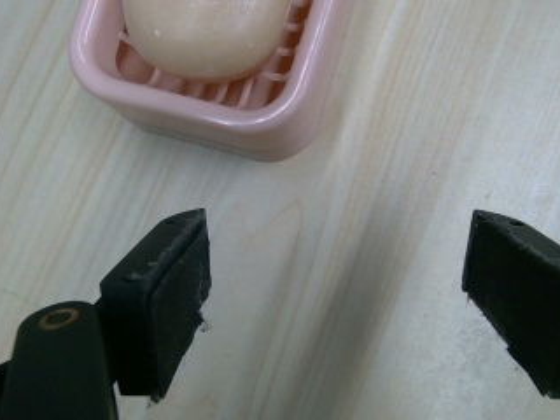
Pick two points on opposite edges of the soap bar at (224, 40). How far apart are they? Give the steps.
True size ~ 4.7 cm
Edge pixels: (132, 40), (279, 40)
Size in pixels = 279 - 132 = 147 px
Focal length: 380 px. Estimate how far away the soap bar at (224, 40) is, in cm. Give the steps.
Distance from the camera = focal length * true size / size in pixels = 380 * 4.7 / 147 = 12.1 cm
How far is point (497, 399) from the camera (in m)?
0.136
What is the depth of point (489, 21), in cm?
14.8
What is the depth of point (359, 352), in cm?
14.1
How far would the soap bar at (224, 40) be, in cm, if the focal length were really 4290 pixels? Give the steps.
Distance from the camera = focal length * true size / size in pixels = 4290 * 4.7 / 147 = 137.2 cm
